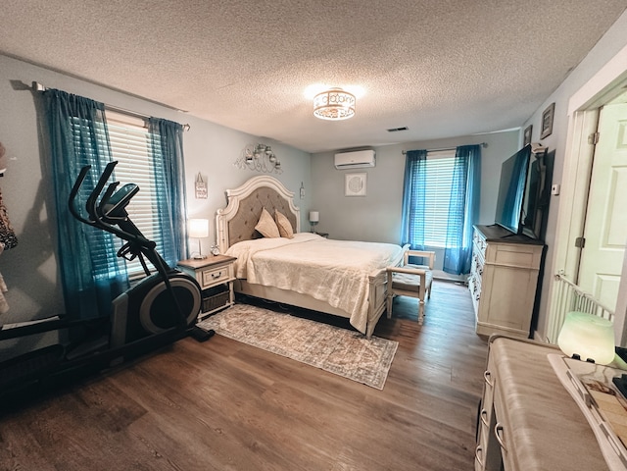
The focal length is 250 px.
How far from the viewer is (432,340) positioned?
8.21ft

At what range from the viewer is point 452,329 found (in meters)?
2.72

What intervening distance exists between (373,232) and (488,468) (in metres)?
4.28

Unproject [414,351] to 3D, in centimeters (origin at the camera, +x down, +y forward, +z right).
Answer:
(109, 231, 95)

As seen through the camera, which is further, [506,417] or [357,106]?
[357,106]

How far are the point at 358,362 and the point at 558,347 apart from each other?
1.45 m

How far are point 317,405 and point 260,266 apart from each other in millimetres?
1815

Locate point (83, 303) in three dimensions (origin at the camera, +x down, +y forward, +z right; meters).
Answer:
(0.63, 2.27, -2.12)

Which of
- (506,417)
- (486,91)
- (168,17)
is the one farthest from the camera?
(486,91)

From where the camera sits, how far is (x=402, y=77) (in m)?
2.15

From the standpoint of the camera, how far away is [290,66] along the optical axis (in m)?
1.98

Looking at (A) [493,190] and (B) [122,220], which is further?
(A) [493,190]

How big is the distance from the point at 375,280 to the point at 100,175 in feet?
9.34

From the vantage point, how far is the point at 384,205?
489 cm

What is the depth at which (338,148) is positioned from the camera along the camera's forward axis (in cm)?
511

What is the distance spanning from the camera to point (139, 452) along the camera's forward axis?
1364 mm

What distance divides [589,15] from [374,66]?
48.6 inches

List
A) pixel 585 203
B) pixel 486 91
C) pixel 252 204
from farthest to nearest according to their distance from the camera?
1. pixel 252 204
2. pixel 486 91
3. pixel 585 203

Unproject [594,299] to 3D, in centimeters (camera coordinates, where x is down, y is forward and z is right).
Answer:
(41, 157, 180)

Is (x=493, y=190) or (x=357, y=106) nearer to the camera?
(x=357, y=106)

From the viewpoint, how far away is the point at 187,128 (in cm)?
308

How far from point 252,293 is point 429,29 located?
316 centimetres

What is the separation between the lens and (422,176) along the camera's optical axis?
4.42 metres
